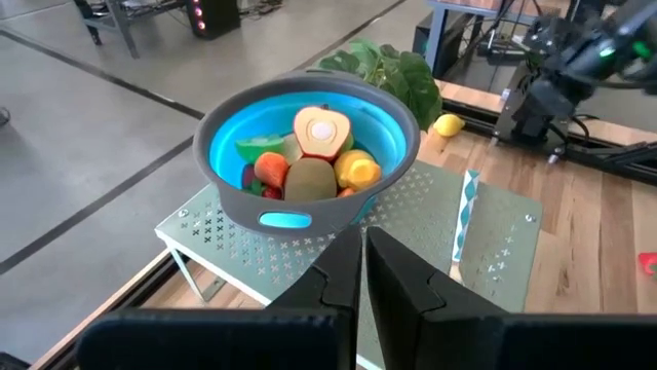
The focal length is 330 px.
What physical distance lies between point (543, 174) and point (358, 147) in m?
0.426

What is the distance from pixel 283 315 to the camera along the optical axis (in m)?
0.036

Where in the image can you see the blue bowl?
(394,158)

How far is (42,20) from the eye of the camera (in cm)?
364.2

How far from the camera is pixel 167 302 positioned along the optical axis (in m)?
0.424

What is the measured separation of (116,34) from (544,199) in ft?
13.460

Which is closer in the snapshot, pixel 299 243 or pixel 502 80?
pixel 299 243

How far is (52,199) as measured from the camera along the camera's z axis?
173.8cm

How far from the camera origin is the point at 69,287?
4.475 feet

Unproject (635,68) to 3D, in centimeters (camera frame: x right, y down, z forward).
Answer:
(33.5, -13.1, 36.1)

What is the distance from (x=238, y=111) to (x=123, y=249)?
1.484 m

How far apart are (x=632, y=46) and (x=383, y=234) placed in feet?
1.444

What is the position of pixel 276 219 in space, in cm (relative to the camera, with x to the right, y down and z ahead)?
(-3.5, 2.1, 21.9)

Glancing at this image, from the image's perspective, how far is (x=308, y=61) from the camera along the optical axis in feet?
9.571

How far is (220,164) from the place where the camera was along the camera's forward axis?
30.0 cm

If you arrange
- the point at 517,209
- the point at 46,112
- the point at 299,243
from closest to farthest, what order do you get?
the point at 299,243
the point at 517,209
the point at 46,112

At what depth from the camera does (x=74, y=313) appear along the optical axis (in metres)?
1.280

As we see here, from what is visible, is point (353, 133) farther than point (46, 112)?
No
